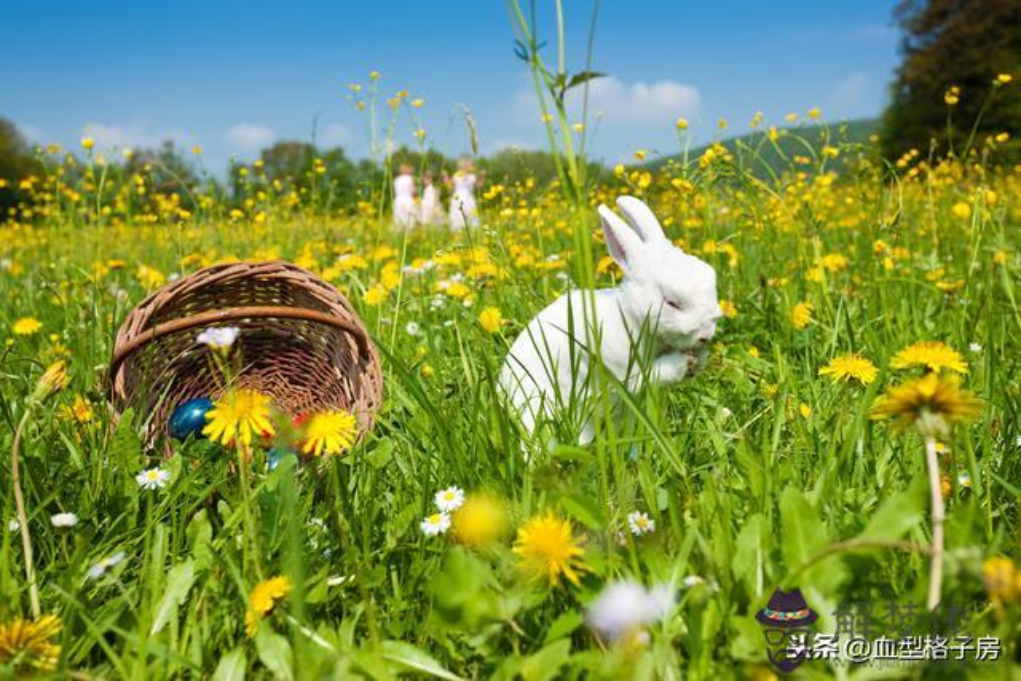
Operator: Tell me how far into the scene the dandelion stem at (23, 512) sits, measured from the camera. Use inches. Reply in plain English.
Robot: Its depth is about 34.0in.
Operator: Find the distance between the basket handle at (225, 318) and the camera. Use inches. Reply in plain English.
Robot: 44.2in from the camera.
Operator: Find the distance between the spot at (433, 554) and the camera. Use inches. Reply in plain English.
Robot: 38.1in, roughly.
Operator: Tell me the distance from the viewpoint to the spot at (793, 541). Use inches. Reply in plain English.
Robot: It's roughly 32.3in from the lens.
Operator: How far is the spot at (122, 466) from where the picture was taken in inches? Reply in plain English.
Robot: It's about 41.7in away.
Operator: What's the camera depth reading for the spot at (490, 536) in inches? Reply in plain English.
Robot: Maybe 34.4in.
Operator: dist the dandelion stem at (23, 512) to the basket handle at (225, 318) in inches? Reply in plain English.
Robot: The distance is about 12.6in.
